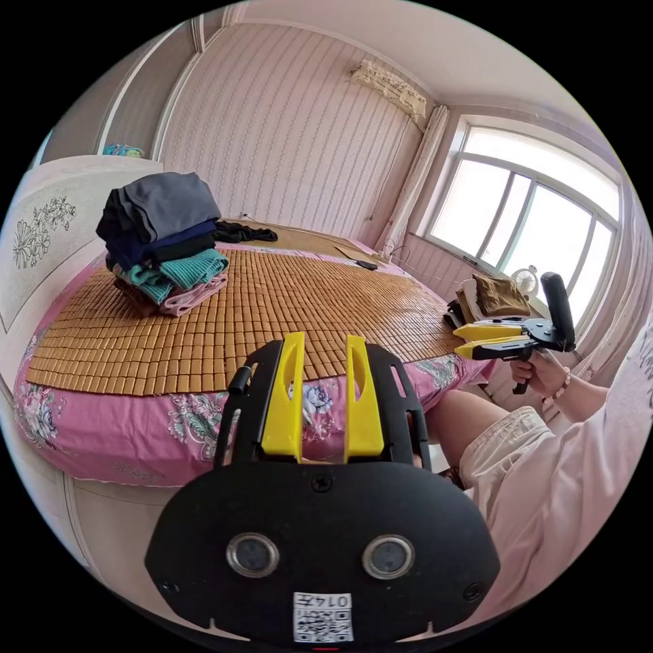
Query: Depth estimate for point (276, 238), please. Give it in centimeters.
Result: Somewhere near 122.1 cm.
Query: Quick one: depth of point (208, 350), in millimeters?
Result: About 352 mm.
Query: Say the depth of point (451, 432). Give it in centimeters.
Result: Around 41.2 cm.
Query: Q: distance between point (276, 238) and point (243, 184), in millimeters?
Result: About 827 mm.
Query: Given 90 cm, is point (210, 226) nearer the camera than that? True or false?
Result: True.
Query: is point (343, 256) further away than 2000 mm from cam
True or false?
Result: False.
